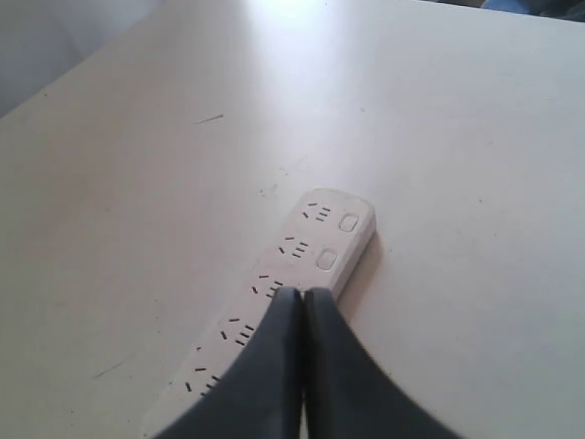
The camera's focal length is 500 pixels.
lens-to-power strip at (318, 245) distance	0.416 metres
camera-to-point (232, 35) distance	0.762 metres
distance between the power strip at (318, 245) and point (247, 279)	0.065 metres
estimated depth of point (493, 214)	0.446 metres
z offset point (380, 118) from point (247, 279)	0.163 metres
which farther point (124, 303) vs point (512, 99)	point (512, 99)
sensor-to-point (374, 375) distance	0.082 metres
